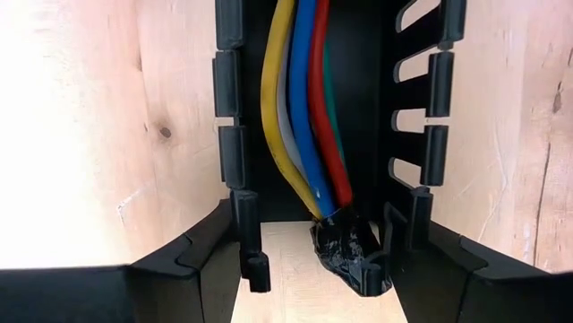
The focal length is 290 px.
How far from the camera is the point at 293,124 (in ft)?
0.29

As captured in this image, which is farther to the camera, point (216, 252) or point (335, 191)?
point (335, 191)

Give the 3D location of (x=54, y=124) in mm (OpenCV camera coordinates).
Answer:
(-81, -14, 99)

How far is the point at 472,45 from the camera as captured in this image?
99 mm

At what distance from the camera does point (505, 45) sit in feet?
0.33

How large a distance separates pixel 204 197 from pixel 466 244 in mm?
82

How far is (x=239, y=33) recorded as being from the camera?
65mm

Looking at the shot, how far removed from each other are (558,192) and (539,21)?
0.06 meters

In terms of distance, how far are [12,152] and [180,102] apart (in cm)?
6.1

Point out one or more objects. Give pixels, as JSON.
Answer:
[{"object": "cables", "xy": [300, 108]}]

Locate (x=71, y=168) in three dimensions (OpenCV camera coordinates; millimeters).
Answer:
(-77, 1, 101)

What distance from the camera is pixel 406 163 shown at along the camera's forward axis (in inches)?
4.10

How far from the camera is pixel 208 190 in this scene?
0.342 ft

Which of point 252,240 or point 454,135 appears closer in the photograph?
point 252,240

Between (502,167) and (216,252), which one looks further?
(502,167)

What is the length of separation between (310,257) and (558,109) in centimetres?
10.5

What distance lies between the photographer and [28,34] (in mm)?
94

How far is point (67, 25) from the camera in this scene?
94mm
